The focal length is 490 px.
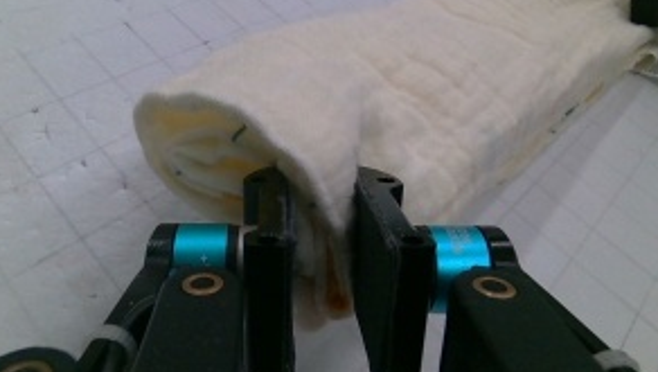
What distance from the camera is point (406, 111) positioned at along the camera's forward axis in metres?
0.147

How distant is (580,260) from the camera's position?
17.2 cm

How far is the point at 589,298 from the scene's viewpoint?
163 millimetres

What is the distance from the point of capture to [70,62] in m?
0.157

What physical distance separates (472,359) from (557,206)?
0.441 feet

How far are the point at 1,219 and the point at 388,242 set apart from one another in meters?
0.102

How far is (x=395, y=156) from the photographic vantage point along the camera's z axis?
0.131 m

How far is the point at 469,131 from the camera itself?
154 mm

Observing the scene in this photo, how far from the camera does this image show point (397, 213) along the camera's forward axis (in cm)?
8.8

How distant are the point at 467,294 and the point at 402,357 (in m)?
0.018

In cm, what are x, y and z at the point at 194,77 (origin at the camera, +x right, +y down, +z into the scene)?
(-3.2, -2.6, 11.3)

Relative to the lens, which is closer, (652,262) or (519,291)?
(519,291)

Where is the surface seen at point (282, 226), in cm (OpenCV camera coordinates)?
(-0.8, 0.7, 8.1)

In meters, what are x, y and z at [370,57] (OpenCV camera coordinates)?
(0.013, -0.042, 0.162)

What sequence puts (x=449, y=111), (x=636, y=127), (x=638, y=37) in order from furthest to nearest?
(x=638, y=37)
(x=636, y=127)
(x=449, y=111)

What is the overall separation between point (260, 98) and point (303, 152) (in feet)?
0.061

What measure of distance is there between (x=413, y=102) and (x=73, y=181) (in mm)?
103

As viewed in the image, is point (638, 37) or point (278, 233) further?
point (638, 37)

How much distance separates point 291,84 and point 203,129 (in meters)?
0.025

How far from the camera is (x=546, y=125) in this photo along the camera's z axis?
196mm

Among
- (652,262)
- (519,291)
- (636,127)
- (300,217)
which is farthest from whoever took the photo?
(636,127)

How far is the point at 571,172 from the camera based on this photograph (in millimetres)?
199

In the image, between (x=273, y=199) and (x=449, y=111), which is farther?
(x=449, y=111)
